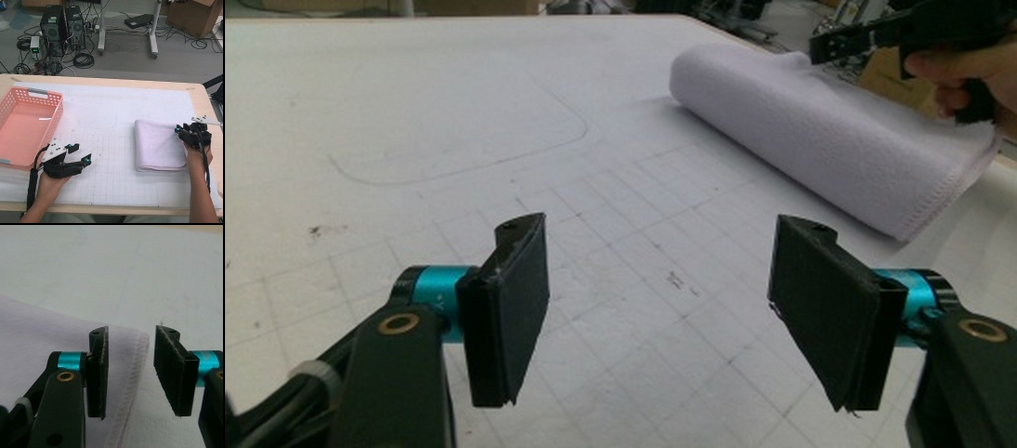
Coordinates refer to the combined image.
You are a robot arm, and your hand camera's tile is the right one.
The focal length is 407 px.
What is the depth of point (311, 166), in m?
0.188
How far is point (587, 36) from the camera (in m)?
0.417
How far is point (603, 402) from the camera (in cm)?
13.0
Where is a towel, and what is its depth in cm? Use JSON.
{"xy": [823, 131], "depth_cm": 23.6}
